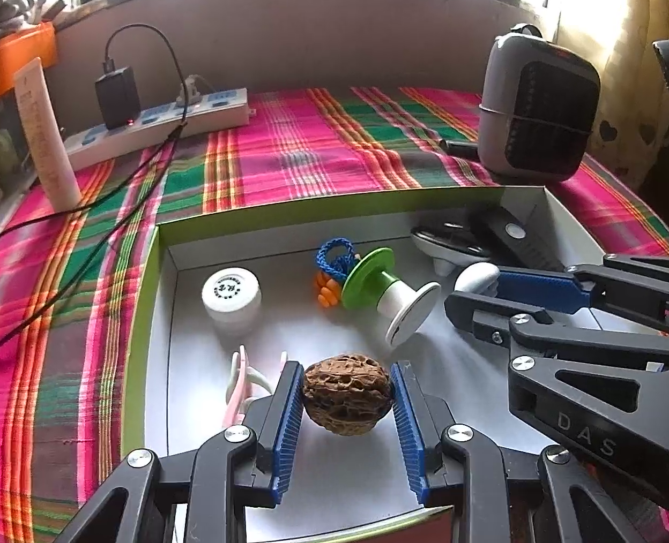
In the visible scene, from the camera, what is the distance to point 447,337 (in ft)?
0.485

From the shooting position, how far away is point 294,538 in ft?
0.290

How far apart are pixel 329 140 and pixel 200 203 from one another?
0.453ft

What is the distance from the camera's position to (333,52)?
17.51 inches

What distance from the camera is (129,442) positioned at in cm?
8.1

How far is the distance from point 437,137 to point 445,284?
20.9cm

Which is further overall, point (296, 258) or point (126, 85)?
point (126, 85)

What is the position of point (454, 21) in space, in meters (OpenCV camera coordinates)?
(0.203, -0.443, 0.429)

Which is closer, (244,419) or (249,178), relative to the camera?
(244,419)

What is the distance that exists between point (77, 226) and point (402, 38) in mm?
529

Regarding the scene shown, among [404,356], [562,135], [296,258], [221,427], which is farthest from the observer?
[562,135]

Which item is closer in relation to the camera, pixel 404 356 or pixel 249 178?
pixel 404 356

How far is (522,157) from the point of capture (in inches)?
9.25

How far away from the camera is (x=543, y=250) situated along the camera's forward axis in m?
0.161

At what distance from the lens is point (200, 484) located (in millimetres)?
56

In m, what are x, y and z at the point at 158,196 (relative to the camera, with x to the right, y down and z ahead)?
(-0.138, -0.060, 0.229)

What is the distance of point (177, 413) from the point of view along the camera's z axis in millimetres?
119

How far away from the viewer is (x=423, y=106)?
1.257 ft

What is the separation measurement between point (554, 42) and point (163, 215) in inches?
28.85

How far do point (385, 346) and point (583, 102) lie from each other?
0.265 m

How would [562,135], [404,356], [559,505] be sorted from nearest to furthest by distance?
1. [559,505]
2. [404,356]
3. [562,135]

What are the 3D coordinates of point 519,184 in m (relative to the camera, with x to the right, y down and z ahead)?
(0.162, -0.079, 0.252)

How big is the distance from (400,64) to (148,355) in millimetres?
561
